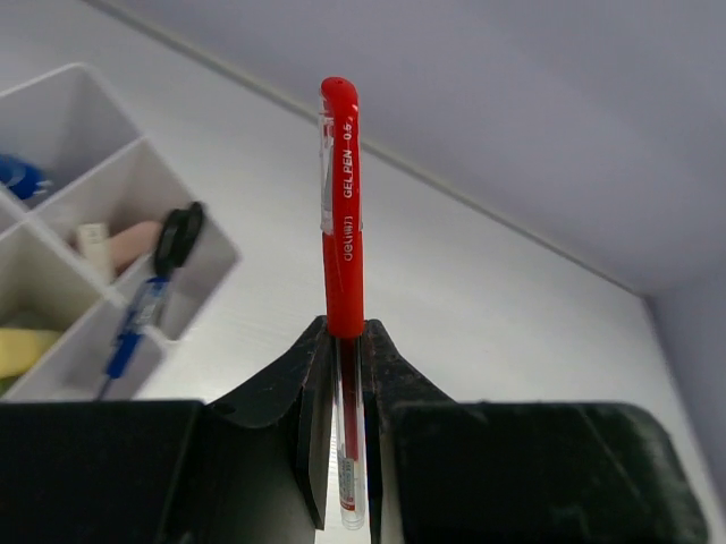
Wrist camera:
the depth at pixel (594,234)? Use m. About 0.795 m.
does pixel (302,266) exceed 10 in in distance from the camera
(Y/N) Y.
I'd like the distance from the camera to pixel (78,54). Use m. About 0.421 m.
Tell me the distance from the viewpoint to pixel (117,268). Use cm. About 30.5 cm.
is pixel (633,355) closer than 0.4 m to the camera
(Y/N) N.
